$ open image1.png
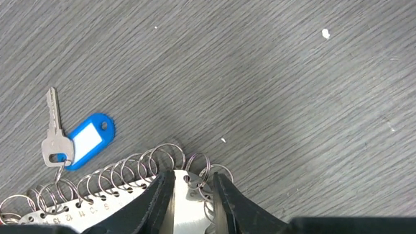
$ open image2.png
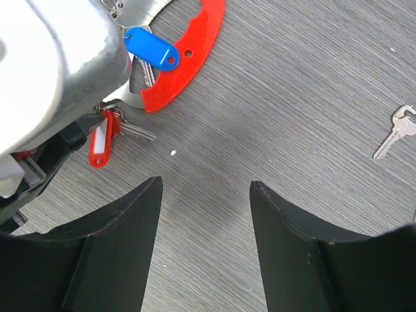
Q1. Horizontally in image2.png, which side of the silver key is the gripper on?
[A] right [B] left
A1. [B] left

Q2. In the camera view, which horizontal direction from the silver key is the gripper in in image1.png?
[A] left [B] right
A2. [B] right

